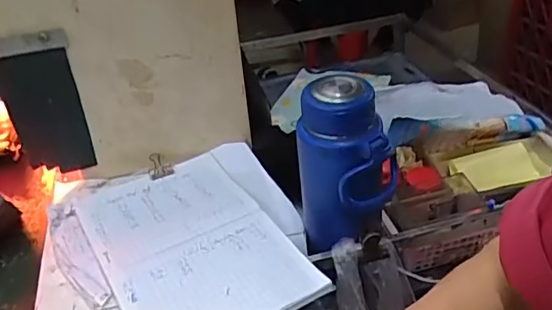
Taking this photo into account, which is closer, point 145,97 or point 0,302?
point 0,302

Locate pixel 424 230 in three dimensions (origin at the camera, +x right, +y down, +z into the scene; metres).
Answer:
(0.183, 0.093, 0.666)

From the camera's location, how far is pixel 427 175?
75.5cm

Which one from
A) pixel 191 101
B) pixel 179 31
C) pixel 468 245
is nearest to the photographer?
pixel 179 31

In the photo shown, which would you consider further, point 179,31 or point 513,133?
point 513,133

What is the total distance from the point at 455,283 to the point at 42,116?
57.0cm

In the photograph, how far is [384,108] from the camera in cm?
74.9

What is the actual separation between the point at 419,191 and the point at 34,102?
528 mm

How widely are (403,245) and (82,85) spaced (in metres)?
0.458

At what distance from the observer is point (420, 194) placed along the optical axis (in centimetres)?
74.3

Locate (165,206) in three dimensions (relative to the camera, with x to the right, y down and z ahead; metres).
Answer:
(-0.147, 0.069, 0.722)

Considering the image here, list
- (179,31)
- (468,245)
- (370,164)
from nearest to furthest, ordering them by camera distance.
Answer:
(370,164), (179,31), (468,245)

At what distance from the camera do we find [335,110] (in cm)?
57.7

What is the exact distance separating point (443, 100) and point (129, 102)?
0.467 meters

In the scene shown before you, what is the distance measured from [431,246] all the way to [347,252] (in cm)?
12.6

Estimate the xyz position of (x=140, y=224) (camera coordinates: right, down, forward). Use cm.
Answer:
(-17.2, 8.8, 68.5)

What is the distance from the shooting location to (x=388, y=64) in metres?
1.305

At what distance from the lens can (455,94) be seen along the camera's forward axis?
0.871 m

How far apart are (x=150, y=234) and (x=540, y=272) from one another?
45.3 centimetres

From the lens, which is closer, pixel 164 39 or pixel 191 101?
pixel 164 39

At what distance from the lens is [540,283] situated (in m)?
0.355

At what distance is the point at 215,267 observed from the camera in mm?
617

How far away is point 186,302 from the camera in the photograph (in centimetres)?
57.6
